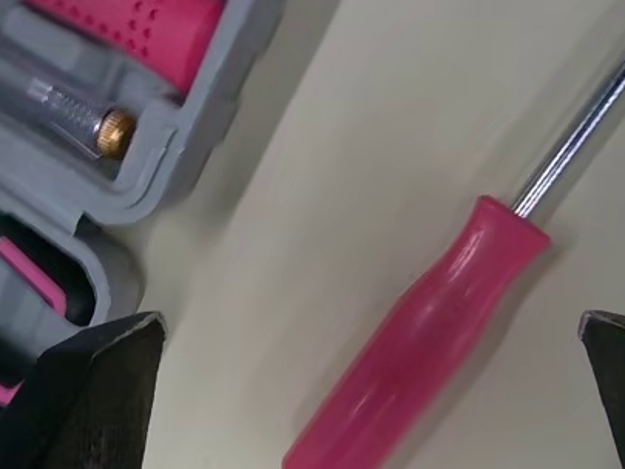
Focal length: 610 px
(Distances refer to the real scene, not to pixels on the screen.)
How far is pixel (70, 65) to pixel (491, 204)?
4.4 inches

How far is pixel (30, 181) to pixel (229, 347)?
2.6 inches

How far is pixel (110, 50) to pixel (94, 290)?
2.4 inches

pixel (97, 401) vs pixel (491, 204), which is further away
pixel (491, 204)

